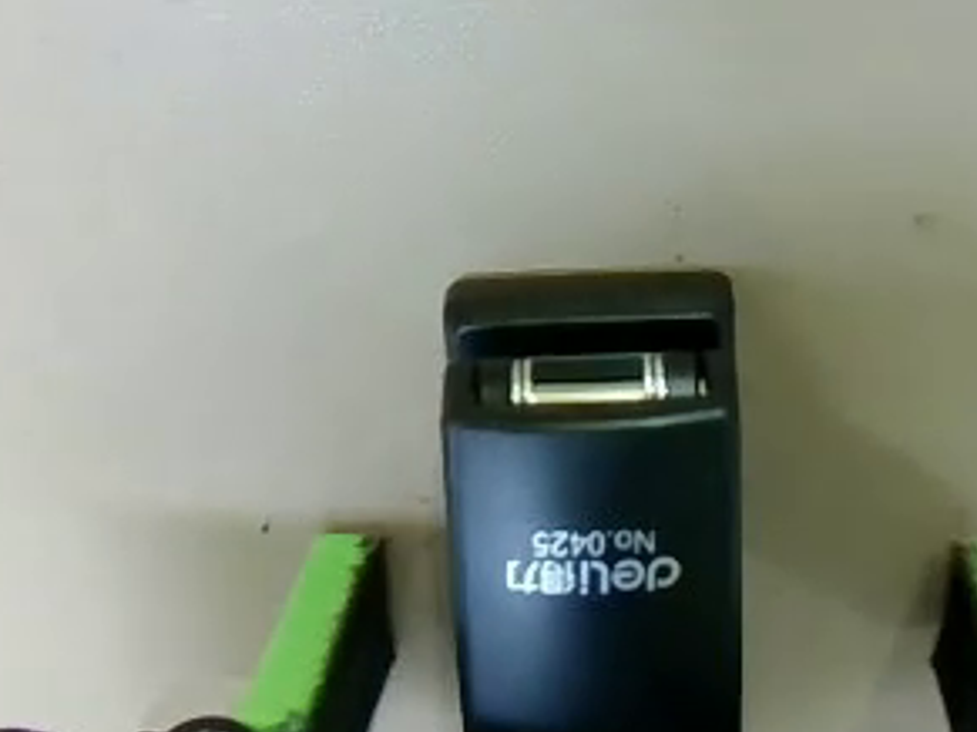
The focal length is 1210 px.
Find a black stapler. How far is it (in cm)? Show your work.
Position in the image: (595, 525)
Opposite edges: (451, 626), (740, 626)
Span in the image = 740 − 451 = 289 px
Real span ≈ 2.8 cm
Depth = focal length × real span ÷ span in the image = 1210 × 2.8 ÷ 289 = 11.7 cm
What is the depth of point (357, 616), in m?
0.134
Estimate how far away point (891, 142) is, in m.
0.136
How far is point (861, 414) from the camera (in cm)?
14.7
